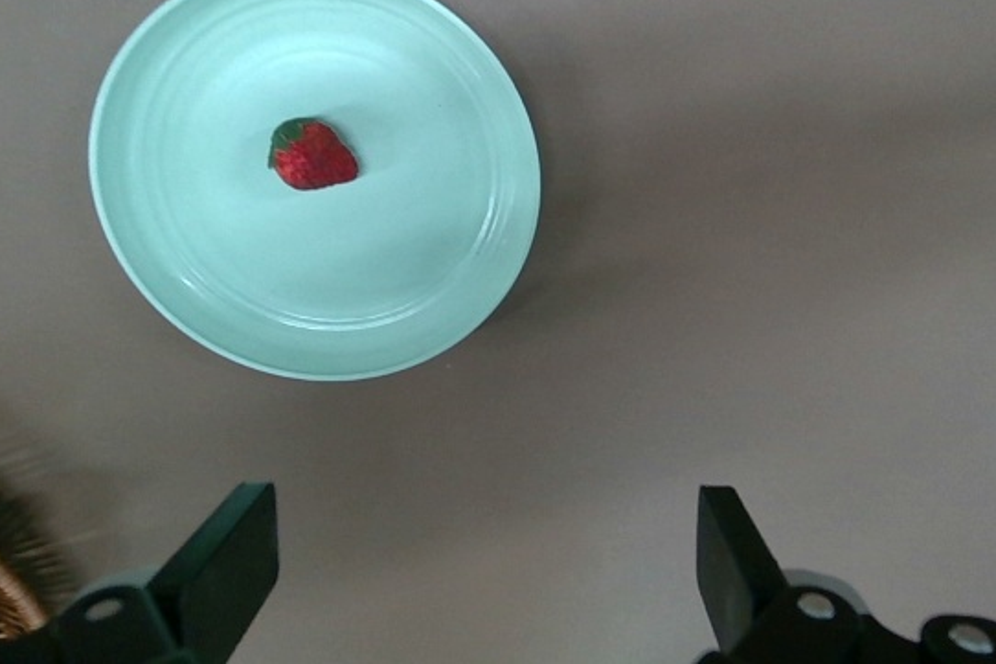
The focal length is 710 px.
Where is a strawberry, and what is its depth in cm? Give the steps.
Pixel: (311, 157)
Endpoints: (271, 153), (351, 153)
Span in pixels = 351 − 271 = 80 px
Actual span ≈ 3.5 cm
Depth = focal length × actual span / span in pixels = 710 × 3.5 / 80 = 31.1 cm
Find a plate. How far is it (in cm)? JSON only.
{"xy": [359, 278], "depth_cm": 36.0}
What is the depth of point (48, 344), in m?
0.358
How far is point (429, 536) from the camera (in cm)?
42.5
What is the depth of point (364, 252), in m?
0.356
